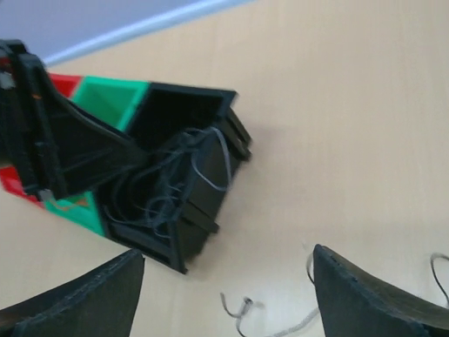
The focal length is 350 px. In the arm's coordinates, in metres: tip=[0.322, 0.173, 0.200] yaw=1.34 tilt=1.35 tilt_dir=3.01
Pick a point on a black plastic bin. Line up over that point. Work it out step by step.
Black plastic bin: pixel (170, 109)
Spot straight below the gripper: (317, 316)
Offset right in the image ≈ -0.137 m
Offset up in the image ≈ 0.240 m
Image right, in the arm's axes = (cos(yaw), sin(yaw)) = (cos(1.34), sin(1.34)) = (0.229, 0.973)
Image up, in the arm's axes = (-sin(yaw), cos(yaw)) = (-0.973, 0.229)
Move = offset right * image right + offset up * image up = -0.137 * (0.229, 0.973) + 0.240 * (-0.973, 0.229) = (-0.265, -0.078) m
Goal = tip + move = (0.322, 0.173) + (-0.265, -0.078) = (0.057, 0.095) m
Length of the move = sqrt((-0.265)^2 + (-0.078)^2) = 0.276 m
Lined up before moving (within 0.02 m)? 0.276 >= 0.02, so no
